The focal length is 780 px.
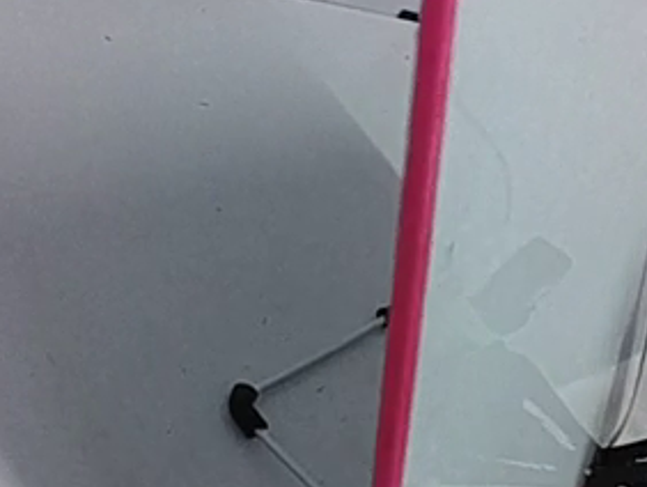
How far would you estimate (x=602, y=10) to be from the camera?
0.752 feet

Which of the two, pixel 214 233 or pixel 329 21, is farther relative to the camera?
pixel 329 21

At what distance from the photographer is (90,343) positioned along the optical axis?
12.64 inches

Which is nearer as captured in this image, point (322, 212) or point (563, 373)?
point (563, 373)

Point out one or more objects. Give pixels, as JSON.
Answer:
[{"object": "board", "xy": [540, 292]}, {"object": "wire stand", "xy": [246, 410]}]

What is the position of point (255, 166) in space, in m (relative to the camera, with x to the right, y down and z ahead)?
(-0.042, -0.048, 0.482)

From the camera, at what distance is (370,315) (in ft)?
1.461

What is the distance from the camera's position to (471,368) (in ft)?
0.647

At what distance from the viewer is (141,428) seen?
0.305 meters

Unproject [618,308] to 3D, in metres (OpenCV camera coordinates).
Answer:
(0.140, 0.030, 0.353)

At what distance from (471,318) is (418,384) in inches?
1.15

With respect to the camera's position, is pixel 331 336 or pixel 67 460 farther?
pixel 331 336

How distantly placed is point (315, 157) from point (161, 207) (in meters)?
0.155

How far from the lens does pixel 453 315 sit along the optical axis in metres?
0.178

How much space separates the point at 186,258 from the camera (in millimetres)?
391

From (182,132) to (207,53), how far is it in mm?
109

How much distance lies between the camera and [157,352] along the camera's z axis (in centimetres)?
33.8

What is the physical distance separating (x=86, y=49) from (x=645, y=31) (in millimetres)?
332
